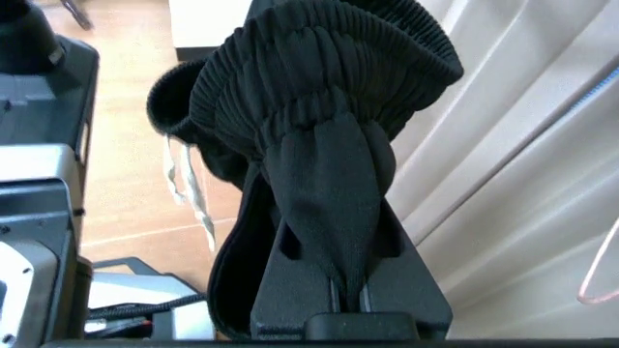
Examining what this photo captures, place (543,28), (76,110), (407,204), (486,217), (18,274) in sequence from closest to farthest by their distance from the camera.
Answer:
(18,274) → (76,110) → (543,28) → (486,217) → (407,204)

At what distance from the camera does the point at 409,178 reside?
1251 mm

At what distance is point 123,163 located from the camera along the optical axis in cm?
131.0

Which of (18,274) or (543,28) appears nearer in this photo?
(18,274)

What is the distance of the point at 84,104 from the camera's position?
0.424 m

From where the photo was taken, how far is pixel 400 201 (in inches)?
52.87

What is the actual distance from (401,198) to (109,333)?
43.14 inches

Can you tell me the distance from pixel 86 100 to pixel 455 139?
94.9 cm

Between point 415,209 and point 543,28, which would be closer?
point 543,28

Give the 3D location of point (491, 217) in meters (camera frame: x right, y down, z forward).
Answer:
(0.548, 0.139, 0.925)

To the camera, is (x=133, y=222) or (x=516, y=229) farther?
(x=133, y=222)

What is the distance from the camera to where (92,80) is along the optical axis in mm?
452

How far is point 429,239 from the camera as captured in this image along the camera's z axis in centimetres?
122.4

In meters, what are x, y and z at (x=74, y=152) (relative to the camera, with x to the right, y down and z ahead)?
(-0.288, -0.023, 0.385)

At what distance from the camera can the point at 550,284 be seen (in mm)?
808

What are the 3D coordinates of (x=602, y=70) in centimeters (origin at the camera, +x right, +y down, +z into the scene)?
(57.5, -19.7, 60.6)

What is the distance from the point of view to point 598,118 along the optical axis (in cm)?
62.9

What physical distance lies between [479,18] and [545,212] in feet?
1.706

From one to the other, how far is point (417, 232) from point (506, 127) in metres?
0.599

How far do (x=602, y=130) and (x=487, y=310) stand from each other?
68.2cm

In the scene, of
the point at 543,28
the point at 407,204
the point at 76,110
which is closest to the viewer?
the point at 76,110

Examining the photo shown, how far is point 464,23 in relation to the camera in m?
0.846

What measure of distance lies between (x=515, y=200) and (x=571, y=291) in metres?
0.247
